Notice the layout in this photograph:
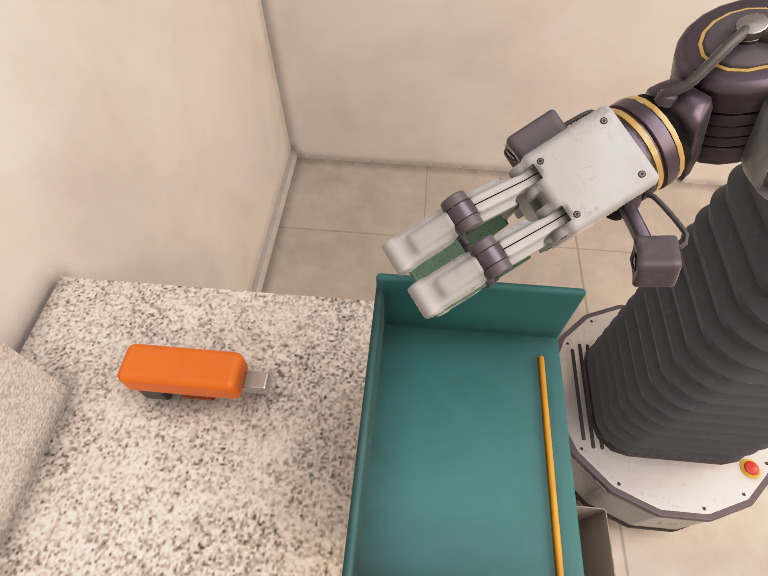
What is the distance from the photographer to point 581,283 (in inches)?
71.62

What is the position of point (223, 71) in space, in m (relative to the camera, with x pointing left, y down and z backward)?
(0.445, -0.600, -1.358)

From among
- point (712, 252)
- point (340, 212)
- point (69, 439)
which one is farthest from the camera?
point (340, 212)

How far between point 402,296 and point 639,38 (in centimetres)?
162.6

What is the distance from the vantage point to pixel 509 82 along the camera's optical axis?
70.04 inches

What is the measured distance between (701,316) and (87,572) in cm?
95.6

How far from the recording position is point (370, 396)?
1.320 feet

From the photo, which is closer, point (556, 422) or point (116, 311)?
point (556, 422)

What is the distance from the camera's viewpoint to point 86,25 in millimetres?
800

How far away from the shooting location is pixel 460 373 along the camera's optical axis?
487mm

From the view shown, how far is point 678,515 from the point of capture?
1157mm

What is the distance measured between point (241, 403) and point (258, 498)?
0.13m

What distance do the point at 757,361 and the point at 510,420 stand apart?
1.854 ft

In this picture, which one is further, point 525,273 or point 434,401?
point 525,273

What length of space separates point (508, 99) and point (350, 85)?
1.955 ft

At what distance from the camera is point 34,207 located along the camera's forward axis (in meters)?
0.72

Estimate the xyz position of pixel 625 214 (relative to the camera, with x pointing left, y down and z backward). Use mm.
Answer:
(-151, -46, -306)

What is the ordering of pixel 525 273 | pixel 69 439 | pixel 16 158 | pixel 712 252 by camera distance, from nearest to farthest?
pixel 69 439
pixel 16 158
pixel 712 252
pixel 525 273

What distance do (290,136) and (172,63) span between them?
101.5 cm

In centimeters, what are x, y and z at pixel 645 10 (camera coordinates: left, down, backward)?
(-81.6, -86.6, -153.1)

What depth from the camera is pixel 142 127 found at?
0.98 metres

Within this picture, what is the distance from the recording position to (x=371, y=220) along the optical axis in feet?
6.51

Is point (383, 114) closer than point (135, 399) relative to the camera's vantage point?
No
